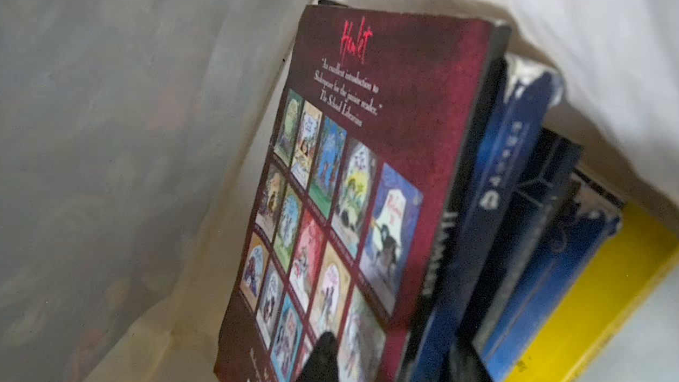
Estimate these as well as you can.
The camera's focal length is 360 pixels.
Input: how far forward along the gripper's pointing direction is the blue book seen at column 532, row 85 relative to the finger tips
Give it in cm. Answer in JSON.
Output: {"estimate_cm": 1.0}
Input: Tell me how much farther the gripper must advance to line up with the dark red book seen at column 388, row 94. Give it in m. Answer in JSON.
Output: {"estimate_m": 0.039}
